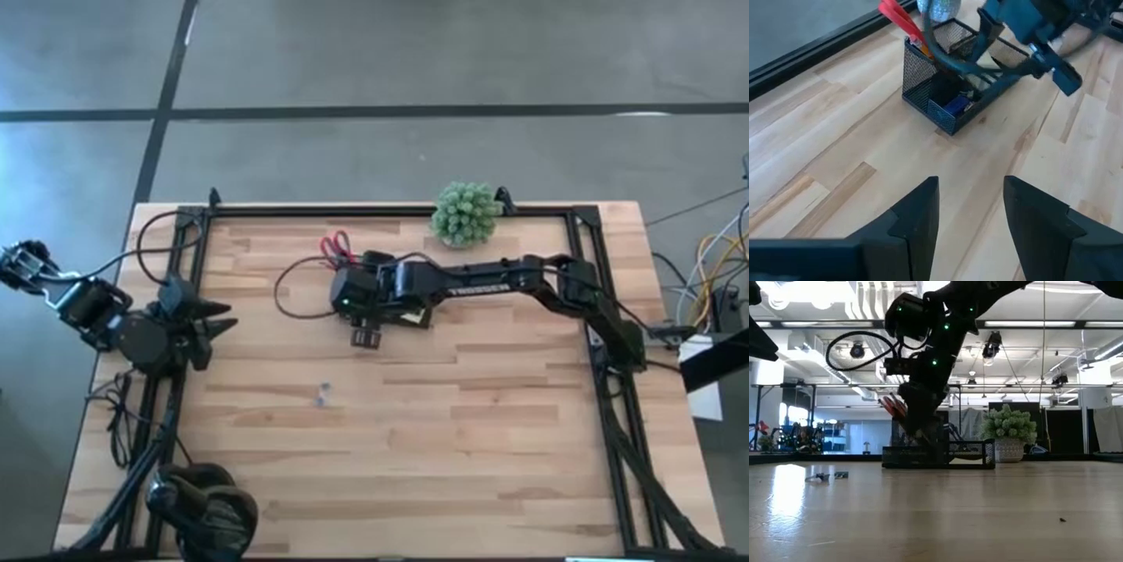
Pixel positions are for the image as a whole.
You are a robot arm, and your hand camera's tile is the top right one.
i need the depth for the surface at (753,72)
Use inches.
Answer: 15 inches
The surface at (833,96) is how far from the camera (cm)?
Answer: 38 centimeters
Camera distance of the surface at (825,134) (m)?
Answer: 0.34 meters
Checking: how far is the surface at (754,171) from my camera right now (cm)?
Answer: 30 centimeters
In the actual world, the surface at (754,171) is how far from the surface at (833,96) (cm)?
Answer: 14 centimeters
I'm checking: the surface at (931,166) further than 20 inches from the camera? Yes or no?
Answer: No
